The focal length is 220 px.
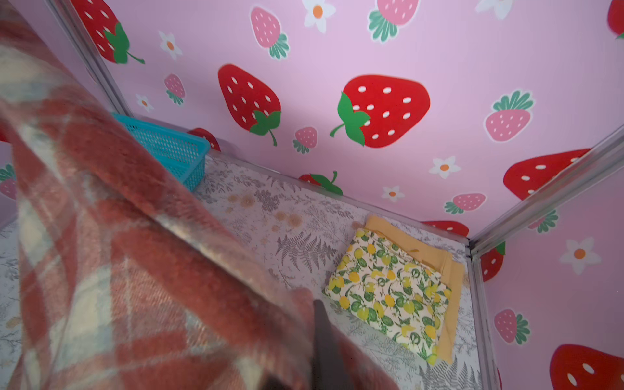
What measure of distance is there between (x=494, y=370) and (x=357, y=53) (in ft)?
2.23

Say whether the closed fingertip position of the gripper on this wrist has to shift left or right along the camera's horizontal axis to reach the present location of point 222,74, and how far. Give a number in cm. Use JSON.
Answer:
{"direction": "left", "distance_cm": 21.6}

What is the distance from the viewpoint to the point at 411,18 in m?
0.36

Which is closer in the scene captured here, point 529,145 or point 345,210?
point 529,145

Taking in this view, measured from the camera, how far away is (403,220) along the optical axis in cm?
65.2

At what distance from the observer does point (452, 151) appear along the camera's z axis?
0.48 meters

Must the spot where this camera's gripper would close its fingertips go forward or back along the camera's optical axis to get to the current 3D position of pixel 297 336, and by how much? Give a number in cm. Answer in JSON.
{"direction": "back", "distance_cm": 2.1}

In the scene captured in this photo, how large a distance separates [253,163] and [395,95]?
475mm

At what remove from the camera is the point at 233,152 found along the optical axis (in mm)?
736

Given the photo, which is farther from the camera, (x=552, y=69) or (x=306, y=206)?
(x=306, y=206)

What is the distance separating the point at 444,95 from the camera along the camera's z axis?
1.367ft

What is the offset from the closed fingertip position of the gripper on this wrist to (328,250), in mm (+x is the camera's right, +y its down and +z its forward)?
(53, 94, 469)

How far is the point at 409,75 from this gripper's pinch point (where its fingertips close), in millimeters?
452

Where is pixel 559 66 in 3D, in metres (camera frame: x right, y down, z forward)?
(0.388, -0.178, 0.337)

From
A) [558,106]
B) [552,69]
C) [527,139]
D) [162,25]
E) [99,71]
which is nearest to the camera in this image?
[552,69]

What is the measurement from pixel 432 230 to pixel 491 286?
0.18 meters

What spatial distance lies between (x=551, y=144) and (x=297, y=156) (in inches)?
21.56

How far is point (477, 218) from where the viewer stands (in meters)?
0.58

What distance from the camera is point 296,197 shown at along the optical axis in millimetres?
652

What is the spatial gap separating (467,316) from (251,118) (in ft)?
2.32

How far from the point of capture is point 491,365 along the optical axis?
46.6 cm

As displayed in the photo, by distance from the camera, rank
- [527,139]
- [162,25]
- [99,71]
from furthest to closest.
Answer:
[99,71] > [162,25] > [527,139]

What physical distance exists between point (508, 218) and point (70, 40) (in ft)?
3.95

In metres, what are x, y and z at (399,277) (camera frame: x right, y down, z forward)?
(0.208, 0.186, 0.499)

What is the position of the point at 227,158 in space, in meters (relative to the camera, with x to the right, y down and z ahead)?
(-0.271, -0.100, 0.731)

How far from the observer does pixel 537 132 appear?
0.41 metres

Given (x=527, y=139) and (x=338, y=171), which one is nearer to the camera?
(x=527, y=139)
